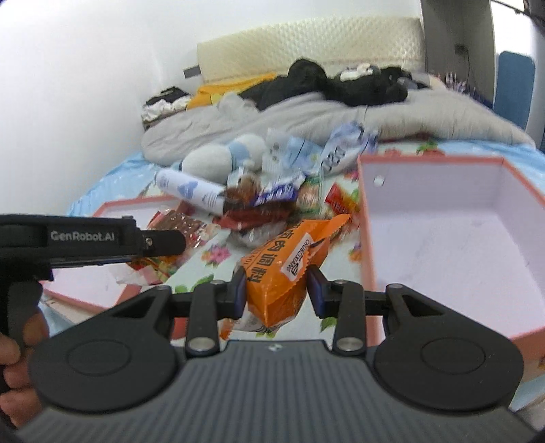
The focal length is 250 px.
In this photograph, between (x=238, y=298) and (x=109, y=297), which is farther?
(x=109, y=297)

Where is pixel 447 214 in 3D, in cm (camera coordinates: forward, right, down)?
(40.3, 32.4, 0.6)

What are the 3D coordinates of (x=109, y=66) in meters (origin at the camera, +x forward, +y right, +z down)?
(1.321, -1.220, -1.055)

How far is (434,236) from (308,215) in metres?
0.231

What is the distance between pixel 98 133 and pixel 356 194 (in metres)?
1.668

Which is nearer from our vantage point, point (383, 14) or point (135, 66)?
point (383, 14)

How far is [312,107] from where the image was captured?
0.768 m

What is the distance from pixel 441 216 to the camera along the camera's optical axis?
40.3 cm

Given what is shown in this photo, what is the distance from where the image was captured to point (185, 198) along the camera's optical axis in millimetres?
523

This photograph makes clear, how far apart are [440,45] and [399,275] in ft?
6.719

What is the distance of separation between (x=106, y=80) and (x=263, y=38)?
1.207 metres

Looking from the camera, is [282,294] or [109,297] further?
[109,297]

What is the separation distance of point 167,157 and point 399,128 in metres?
0.764

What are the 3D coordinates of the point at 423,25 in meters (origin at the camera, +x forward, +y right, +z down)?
(1.291, 1.127, -1.418)

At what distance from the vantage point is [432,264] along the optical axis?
1.063 feet

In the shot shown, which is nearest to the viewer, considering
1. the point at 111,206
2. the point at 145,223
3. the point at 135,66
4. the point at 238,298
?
the point at 238,298

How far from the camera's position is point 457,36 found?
1.238m

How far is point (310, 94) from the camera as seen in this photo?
2.825 ft

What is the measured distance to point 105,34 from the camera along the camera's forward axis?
1.192 meters

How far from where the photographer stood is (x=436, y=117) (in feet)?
2.047

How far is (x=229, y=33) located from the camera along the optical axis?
1.665 meters

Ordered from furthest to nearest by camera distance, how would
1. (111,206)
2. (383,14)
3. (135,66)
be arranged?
(135,66), (383,14), (111,206)

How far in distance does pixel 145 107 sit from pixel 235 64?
0.807m
